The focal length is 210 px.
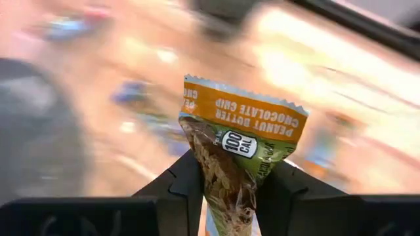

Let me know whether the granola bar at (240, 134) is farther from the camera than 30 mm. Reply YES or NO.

YES

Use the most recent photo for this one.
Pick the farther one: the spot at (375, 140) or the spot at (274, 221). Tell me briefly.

Farther: the spot at (375, 140)

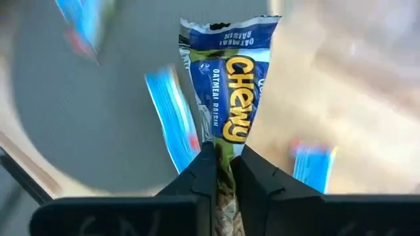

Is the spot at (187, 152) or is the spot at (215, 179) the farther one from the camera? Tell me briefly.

The spot at (187, 152) is deeper.

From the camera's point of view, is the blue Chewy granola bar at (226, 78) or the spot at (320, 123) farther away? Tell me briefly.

That's the spot at (320, 123).

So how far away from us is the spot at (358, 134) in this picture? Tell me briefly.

193 mm, roughly.

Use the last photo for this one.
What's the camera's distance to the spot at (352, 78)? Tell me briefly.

194 mm or so.

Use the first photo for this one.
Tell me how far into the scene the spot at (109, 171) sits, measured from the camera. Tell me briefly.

I'd estimate 324 mm.

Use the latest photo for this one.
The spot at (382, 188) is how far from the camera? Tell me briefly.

Close to 188 mm.

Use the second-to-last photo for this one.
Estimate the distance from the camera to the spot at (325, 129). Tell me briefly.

Somewhere near 313 mm.

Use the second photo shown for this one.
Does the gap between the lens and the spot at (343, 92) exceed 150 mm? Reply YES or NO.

YES

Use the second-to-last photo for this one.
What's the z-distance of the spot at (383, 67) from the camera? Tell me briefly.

Close to 323 mm.

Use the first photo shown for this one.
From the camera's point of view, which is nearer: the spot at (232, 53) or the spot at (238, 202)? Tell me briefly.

Should be the spot at (238, 202).

